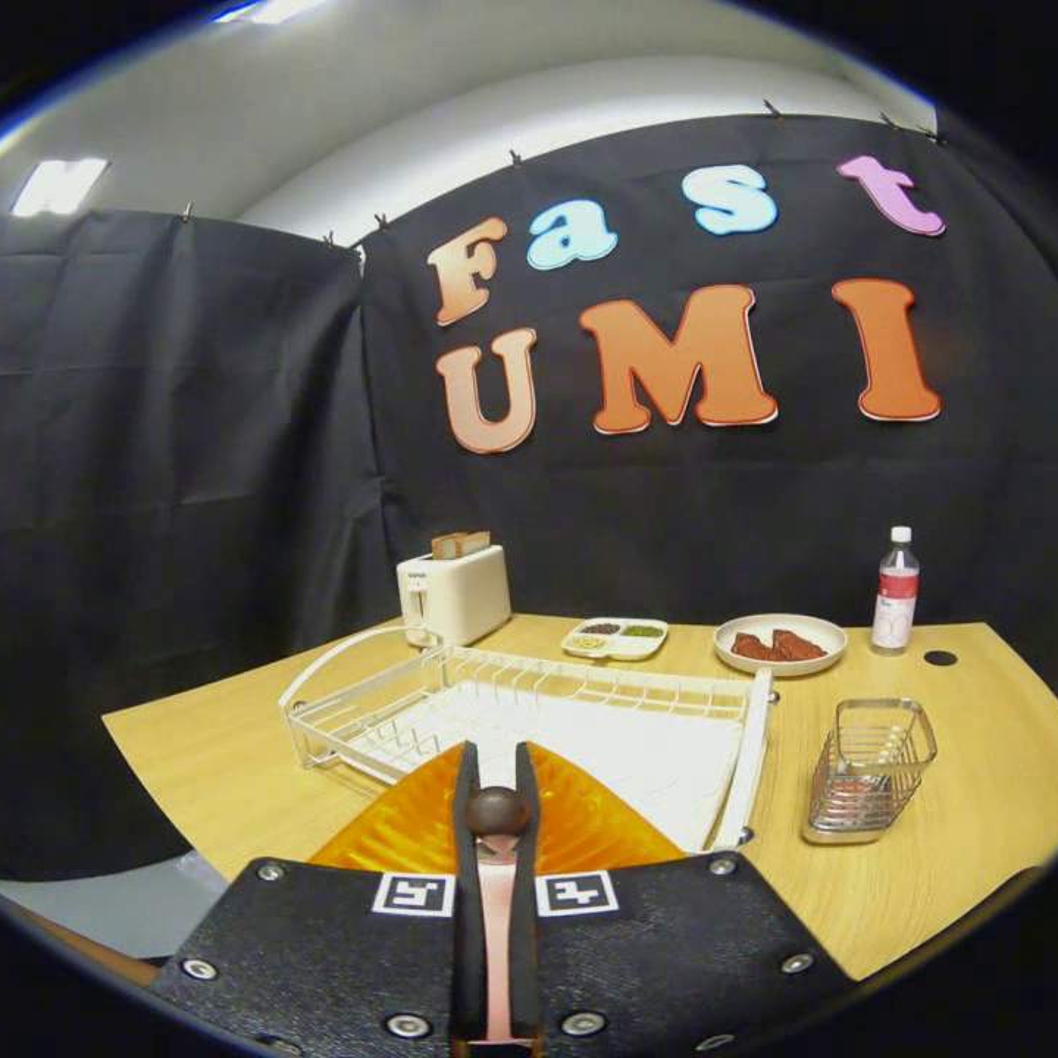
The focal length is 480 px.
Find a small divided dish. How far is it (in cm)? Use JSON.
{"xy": [606, 637], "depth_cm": 69.8}
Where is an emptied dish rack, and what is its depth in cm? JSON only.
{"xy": [664, 732], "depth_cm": 40.1}
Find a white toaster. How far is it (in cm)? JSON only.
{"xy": [456, 592], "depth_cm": 70.8}
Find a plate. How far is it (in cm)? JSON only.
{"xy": [822, 634], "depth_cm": 55.7}
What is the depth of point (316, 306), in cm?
108.4
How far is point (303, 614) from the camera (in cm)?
108.9
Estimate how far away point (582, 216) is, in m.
0.823
